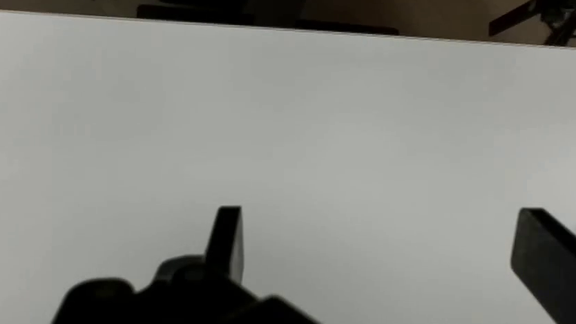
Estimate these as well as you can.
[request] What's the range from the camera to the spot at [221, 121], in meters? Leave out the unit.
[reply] 0.467
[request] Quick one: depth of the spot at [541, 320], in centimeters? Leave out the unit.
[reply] 49.8
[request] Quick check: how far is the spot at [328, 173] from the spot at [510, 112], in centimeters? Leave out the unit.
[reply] 18.8
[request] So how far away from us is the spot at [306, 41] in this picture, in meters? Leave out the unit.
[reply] 0.474
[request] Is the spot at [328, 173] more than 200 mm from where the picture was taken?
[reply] yes
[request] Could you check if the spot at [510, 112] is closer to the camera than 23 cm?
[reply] no
